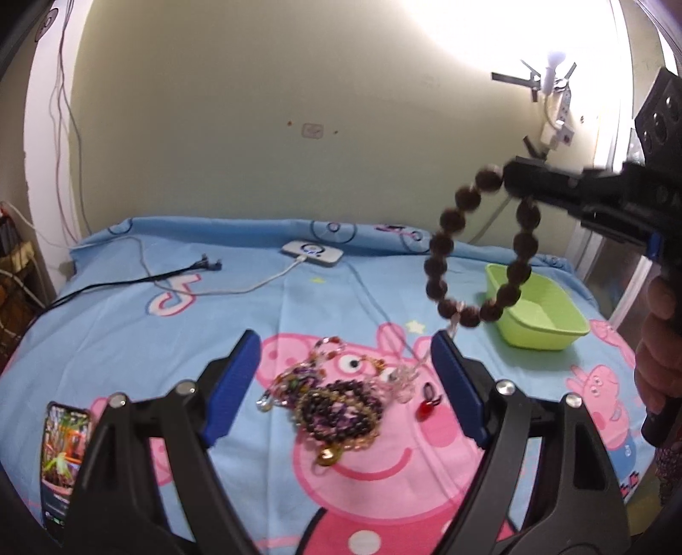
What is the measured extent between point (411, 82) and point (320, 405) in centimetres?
47.9

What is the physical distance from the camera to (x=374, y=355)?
27.7 centimetres

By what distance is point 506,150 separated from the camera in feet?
1.40

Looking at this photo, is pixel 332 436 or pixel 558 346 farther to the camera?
pixel 558 346

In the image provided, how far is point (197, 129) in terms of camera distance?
0.35 meters

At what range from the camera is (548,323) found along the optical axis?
1.162ft

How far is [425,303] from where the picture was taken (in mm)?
372

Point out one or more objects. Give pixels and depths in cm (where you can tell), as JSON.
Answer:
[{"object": "small red charm", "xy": [425, 407], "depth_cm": 21.5}, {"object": "phone", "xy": [64, 461]}, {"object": "green tray", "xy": [554, 337], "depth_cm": 26.8}, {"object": "white charger", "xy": [313, 252], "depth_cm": 43.4}, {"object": "bracelet", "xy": [439, 247]}]

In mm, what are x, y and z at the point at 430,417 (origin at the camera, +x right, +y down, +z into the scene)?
(82, 140, 214)

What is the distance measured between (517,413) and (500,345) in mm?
309

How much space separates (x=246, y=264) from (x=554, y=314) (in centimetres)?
54.0

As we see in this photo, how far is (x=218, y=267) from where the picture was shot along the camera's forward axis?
1.214 feet

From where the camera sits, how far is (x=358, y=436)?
191 millimetres

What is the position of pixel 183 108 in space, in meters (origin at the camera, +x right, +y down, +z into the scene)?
(-0.276, -0.279, 0.323)

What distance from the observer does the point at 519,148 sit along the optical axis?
425mm

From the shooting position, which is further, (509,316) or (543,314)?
(543,314)

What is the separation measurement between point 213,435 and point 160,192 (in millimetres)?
493

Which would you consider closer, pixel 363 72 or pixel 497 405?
pixel 497 405
